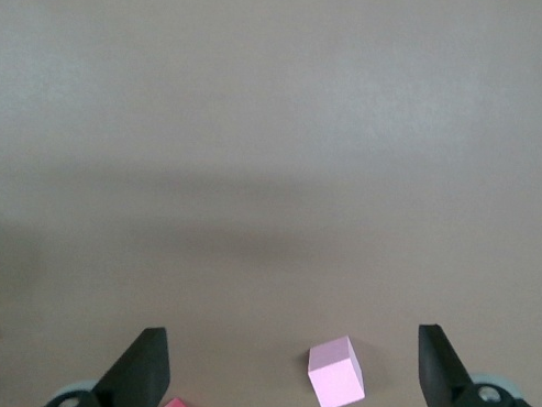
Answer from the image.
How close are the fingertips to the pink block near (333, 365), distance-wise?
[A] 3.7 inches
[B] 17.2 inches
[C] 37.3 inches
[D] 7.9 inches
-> B
